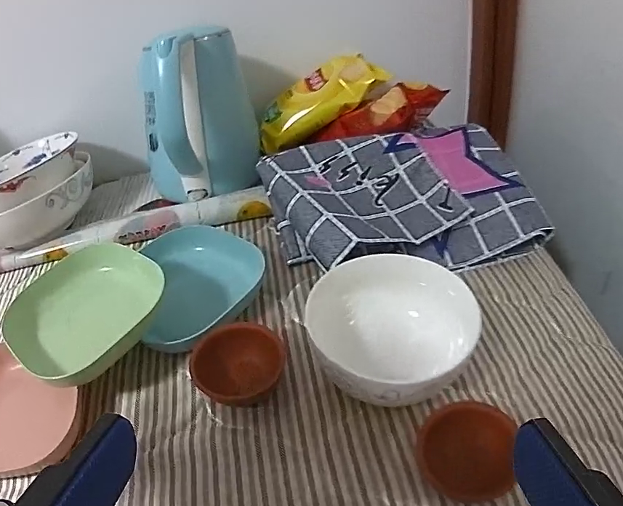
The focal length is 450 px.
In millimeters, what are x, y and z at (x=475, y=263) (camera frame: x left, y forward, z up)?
(-160, 417, -9)

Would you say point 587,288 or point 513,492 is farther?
point 587,288

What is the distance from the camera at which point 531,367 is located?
32.0 cm

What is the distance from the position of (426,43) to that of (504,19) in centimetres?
12.9

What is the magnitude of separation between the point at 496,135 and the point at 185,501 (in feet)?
2.215

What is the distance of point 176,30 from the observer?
508 mm

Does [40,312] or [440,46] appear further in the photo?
[440,46]

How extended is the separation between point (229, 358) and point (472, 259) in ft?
0.802

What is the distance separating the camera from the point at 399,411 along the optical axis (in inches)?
11.90

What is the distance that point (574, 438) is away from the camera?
0.264m

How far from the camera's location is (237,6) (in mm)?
542

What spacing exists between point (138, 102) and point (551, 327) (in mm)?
592

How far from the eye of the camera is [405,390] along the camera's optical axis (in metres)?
0.260

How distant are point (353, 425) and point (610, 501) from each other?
24.8cm

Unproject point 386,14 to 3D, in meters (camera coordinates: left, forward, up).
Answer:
(-0.106, 0.582, 0.350)

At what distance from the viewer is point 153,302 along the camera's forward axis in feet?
1.107

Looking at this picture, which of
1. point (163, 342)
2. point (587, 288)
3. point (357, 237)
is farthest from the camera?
point (587, 288)

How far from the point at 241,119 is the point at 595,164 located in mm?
436

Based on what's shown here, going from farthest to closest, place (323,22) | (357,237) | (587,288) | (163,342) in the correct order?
(323,22) > (587,288) > (357,237) > (163,342)

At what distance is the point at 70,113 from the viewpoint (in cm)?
57.2

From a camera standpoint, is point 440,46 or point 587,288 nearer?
point 587,288

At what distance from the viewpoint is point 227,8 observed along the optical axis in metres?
0.541

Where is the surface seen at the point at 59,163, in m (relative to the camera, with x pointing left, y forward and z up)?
(0.310, 0.481, 0.115)
